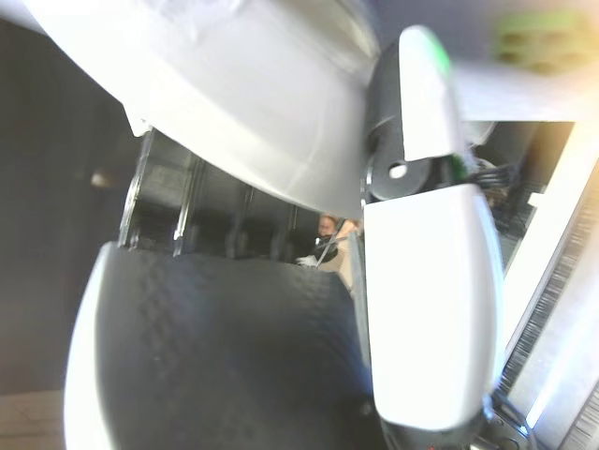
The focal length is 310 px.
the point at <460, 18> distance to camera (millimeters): 168
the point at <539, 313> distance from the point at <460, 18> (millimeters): 406
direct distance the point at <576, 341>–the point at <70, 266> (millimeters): 1128
